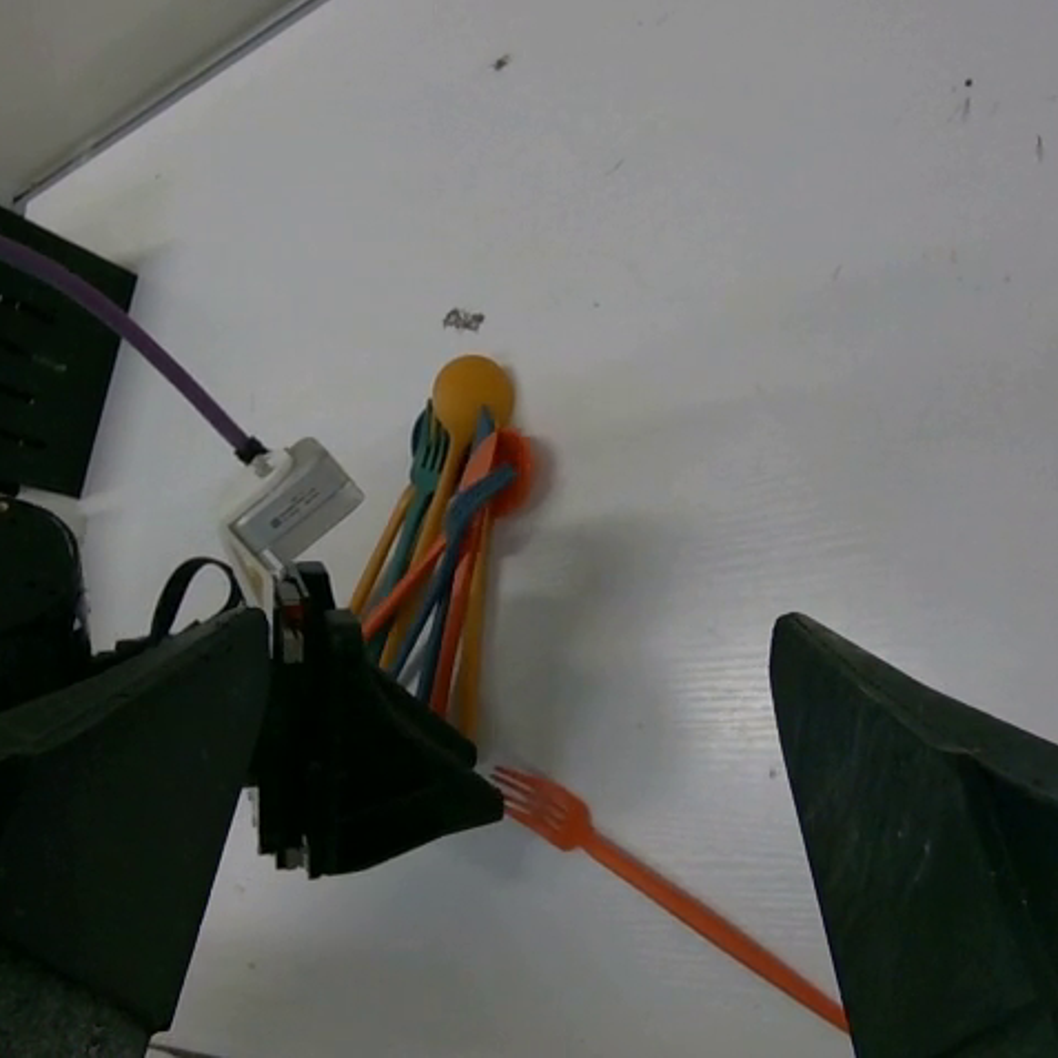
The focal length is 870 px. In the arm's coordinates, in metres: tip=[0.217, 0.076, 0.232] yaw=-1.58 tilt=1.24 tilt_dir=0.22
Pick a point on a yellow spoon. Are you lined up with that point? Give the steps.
Yellow spoon: at (473, 382)
Spot straight below the gripper: (864, 715)
Gap right in the picture ~ -0.168 m
Gap up in the picture ~ 0.168 m
Picture right, in the arm's axes = (cos(yaw), sin(yaw)) = (cos(-1.58), sin(-1.58)) = (-0.009, -1.000)
Picture up, in the arm's axes = (-sin(yaw), cos(yaw)) = (1.000, -0.009)
Move = gap right * picture right + gap up * picture up = -0.168 * (-0.009, -1.000) + 0.168 * (1.000, -0.009) = (0.170, 0.166) m
Target = tip + move = (0.217, 0.076) + (0.170, 0.166) = (0.387, 0.242) m
Length of the move = sqrt(0.170**2 + 0.166**2) = 0.238 m
Lined up (within 0.02 m)? 0.238 >= 0.02, so no
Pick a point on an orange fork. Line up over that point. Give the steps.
Orange fork: at (542, 804)
Spot straight below the gripper: (864, 715)
Gap right in the picture ~ -0.143 m
Gap up in the picture ~ -0.033 m
Picture right, in the arm's axes = (cos(yaw), sin(yaw)) = (cos(-1.58), sin(-1.58)) = (-0.009, -1.000)
Picture up, in the arm's axes = (-sin(yaw), cos(yaw)) = (1.000, -0.009)
Move = gap right * picture right + gap up * picture up = -0.143 * (-0.009, -1.000) + (-0.033) * (1.000, -0.009) = (-0.032, 0.143) m
Target = tip + move = (0.217, 0.076) + (-0.032, 0.143) = (0.185, 0.219) m
Length of the move = sqrt((-0.032)**2 + 0.143**2) = 0.147 m
Lined up already (within 0.02 m)? 0.147 >= 0.02, so no
